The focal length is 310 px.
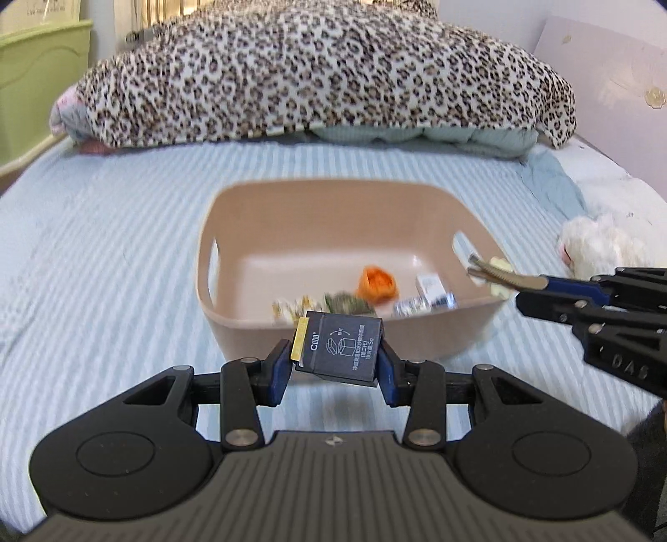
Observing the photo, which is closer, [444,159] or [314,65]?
[314,65]

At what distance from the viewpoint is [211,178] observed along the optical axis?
54.7cm

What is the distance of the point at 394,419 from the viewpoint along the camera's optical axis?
264 mm

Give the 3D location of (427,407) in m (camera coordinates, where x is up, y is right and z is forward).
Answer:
(-0.035, 0.024, 0.072)

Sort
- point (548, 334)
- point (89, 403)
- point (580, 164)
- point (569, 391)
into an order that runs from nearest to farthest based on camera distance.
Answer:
point (89, 403), point (569, 391), point (548, 334), point (580, 164)

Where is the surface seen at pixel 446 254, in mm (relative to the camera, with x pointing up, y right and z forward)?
(23, 145, 387)

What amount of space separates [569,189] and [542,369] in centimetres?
59.1

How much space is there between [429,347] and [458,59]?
678 millimetres

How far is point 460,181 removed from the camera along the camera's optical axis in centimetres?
62.5

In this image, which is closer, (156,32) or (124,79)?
(124,79)

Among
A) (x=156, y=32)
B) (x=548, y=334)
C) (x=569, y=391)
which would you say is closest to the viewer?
(x=569, y=391)

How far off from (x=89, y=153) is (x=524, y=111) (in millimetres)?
1213

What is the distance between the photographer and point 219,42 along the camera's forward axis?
21.85 inches

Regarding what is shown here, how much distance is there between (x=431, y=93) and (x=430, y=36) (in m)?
0.162

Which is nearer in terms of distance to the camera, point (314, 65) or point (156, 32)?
point (314, 65)

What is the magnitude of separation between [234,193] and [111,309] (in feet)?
0.699

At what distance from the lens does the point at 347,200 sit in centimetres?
37.0

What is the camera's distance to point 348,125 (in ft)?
2.184

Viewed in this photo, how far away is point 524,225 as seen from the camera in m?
0.528

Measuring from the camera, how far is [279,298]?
36.0 centimetres

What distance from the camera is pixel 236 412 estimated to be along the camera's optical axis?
2.71 inches

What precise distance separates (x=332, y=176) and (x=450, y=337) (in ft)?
1.379

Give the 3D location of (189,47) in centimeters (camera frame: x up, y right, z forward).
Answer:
(54.5, -35.4, 55.1)
